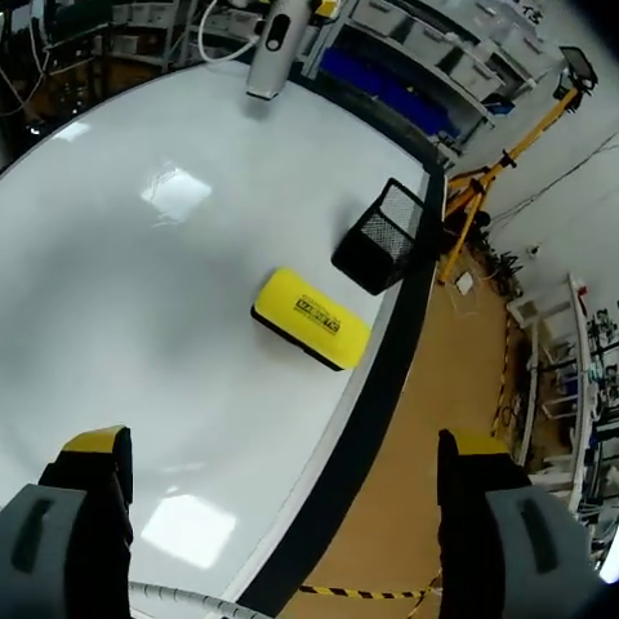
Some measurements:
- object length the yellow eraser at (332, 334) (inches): 4.3
